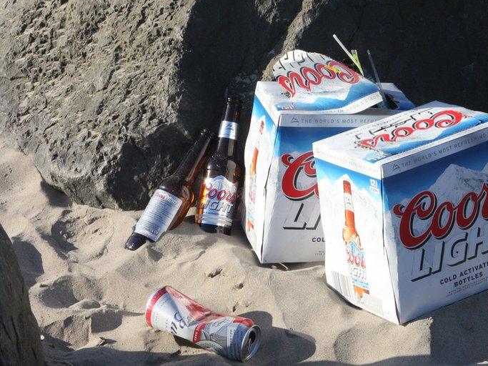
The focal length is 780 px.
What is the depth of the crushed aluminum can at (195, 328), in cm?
240.8
